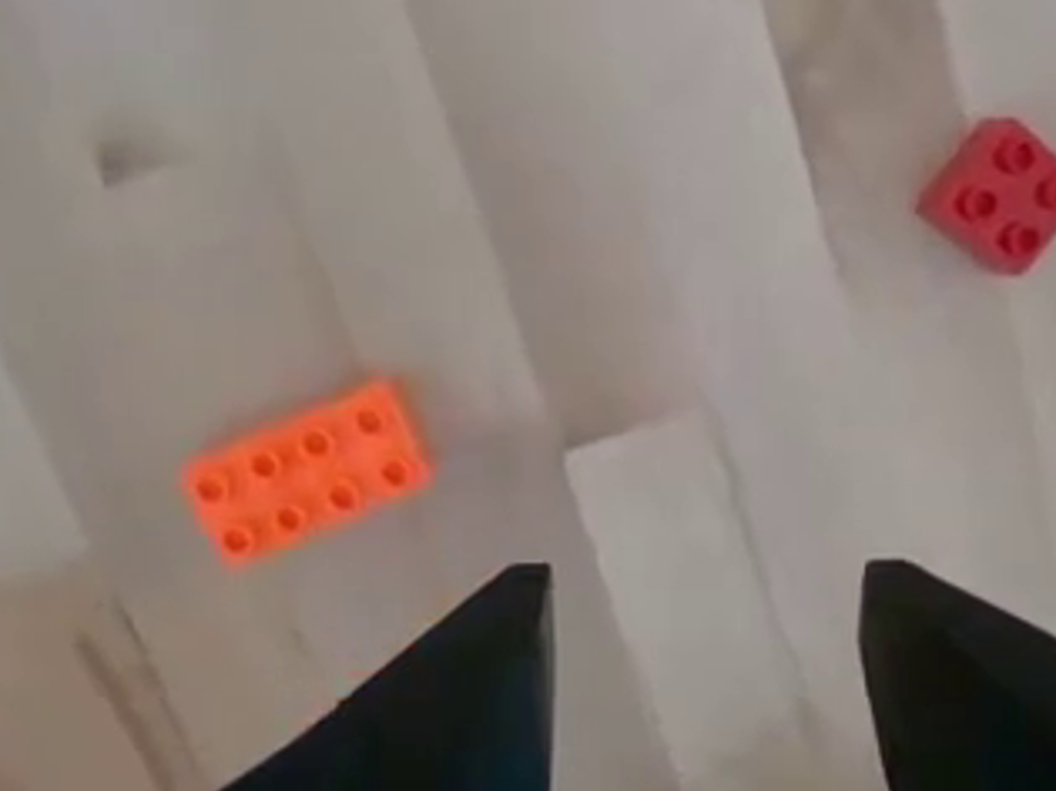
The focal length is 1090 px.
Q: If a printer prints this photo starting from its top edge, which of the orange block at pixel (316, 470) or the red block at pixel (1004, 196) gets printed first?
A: the red block
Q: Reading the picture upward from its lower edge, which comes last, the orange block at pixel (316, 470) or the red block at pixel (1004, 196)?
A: the red block
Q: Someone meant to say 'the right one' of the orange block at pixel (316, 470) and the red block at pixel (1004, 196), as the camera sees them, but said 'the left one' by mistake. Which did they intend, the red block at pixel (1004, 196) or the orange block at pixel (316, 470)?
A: the red block
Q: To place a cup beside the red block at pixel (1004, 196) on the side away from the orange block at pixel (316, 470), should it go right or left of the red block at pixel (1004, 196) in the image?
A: right
